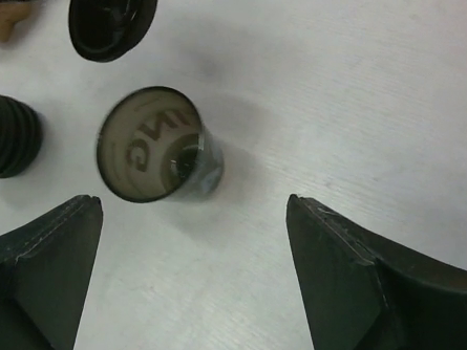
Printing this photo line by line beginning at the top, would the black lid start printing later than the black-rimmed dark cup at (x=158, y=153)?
no
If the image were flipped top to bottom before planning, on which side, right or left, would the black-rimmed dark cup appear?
left
